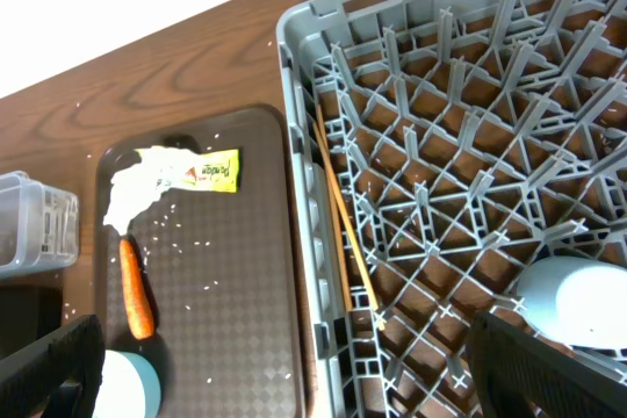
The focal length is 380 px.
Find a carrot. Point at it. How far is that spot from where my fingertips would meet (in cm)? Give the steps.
Where the fingertips would meet: pixel (285, 345), depth ≈ 9.5 cm
Carrot: pixel (134, 292), depth ≈ 49.2 cm
Ahead = object depth - fingertip depth = 49.2 - 9.5 = 39.7 cm
Right of the fingertips ≈ -19.9 cm
Down from the fingertips ≈ 7.6 cm
Straight-line distance = sqrt(ahead^2 + right^2 + down^2) = sqrt(39.7^2 + (-19.9)^2 + 7.6^2) = 45.1 cm
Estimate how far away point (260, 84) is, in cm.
51.2
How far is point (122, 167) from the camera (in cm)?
56.3
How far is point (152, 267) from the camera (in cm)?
51.4
